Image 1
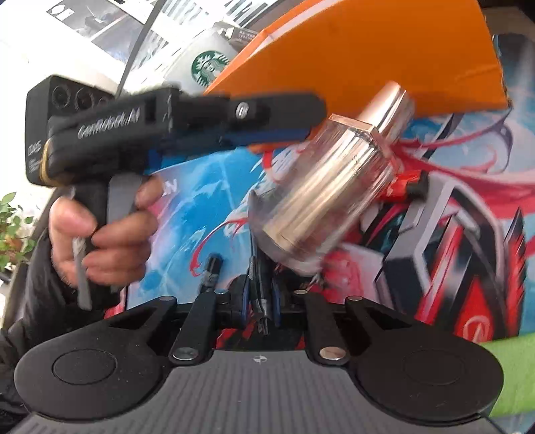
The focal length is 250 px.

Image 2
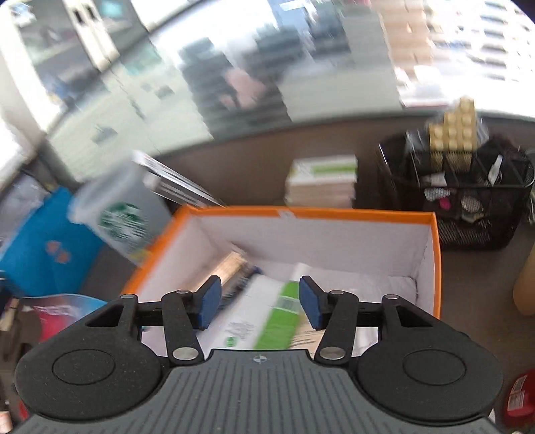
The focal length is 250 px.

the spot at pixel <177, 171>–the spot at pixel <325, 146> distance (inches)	11.2
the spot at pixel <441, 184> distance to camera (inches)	8.2
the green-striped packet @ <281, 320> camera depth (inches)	9.4
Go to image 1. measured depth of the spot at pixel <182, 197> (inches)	17.6
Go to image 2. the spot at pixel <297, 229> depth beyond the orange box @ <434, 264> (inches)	4.2
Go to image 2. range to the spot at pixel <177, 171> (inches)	18.1
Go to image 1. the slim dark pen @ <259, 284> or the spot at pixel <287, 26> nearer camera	slim dark pen @ <259, 284>
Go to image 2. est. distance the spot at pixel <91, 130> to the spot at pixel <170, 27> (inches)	13.9
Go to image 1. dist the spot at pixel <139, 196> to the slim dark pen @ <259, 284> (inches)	3.6
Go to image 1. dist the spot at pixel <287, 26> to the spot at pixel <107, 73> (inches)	32.9
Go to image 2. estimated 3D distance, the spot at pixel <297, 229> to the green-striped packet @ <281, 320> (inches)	3.8
